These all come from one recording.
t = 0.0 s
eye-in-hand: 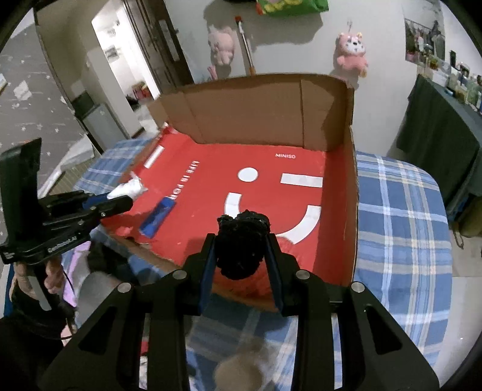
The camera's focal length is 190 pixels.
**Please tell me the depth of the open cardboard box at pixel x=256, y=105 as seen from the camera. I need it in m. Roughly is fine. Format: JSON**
{"result_m": 0.28}

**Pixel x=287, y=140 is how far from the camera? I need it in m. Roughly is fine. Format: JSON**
{"result_m": 0.32}

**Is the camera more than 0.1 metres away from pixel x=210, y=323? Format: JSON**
{"result": true}

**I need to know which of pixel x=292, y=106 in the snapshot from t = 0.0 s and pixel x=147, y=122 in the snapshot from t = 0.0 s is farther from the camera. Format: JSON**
{"result": "pixel x=147, y=122 in the snapshot from t = 0.0 s"}

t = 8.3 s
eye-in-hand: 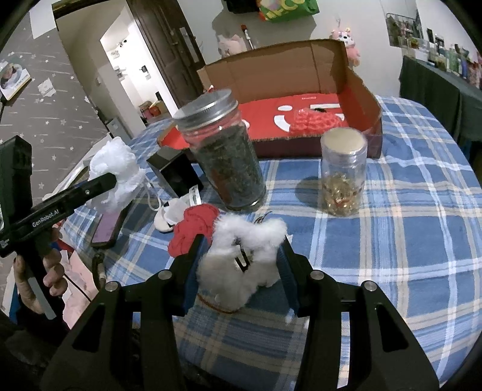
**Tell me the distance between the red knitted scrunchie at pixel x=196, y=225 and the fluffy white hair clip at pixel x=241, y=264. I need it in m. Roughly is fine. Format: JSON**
{"result_m": 0.09}

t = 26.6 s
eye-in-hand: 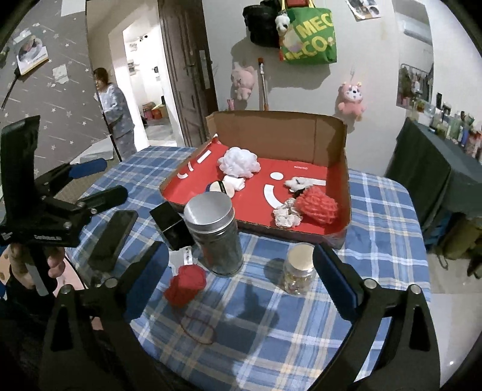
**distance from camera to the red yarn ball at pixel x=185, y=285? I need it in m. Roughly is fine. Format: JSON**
{"result_m": 0.23}

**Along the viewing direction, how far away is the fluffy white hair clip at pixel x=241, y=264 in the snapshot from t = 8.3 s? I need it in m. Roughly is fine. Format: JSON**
{"result_m": 0.11}

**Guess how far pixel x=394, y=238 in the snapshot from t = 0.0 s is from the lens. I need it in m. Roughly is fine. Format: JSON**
{"result_m": 0.18}

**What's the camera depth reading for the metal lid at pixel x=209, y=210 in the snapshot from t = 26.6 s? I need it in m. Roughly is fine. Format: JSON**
{"result_m": 0.20}

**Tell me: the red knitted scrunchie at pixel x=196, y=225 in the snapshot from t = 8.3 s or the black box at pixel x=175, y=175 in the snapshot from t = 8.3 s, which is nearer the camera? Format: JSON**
{"result": "red knitted scrunchie"}

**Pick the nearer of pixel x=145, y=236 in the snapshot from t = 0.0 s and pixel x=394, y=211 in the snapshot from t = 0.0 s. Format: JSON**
{"result": "pixel x=394, y=211 in the snapshot from t = 0.0 s"}

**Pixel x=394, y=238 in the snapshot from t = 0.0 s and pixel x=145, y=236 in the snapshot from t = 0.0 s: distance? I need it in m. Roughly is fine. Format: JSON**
{"result_m": 0.36}

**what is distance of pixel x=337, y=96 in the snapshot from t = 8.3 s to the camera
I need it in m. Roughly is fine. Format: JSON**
{"result_m": 0.34}

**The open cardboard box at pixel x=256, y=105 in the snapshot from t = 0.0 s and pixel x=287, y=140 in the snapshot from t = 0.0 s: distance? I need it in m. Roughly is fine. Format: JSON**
{"result_m": 0.08}

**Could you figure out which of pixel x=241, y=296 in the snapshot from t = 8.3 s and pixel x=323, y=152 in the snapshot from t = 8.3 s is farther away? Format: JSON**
{"result": "pixel x=323, y=152 in the snapshot from t = 8.3 s"}

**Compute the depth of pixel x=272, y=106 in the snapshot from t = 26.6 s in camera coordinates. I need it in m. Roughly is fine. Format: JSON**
{"result_m": 1.27}

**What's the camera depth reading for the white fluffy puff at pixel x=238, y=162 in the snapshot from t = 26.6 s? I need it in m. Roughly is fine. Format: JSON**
{"result_m": 0.41}

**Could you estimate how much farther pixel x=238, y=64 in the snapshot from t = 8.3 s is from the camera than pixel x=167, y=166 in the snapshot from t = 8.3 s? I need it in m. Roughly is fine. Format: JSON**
{"result_m": 0.17}

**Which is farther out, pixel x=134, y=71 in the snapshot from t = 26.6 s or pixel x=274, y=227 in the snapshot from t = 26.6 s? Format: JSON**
{"result": "pixel x=134, y=71 in the snapshot from t = 26.6 s"}

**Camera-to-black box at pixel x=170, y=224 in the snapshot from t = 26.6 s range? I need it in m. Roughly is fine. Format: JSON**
{"result_m": 0.28}

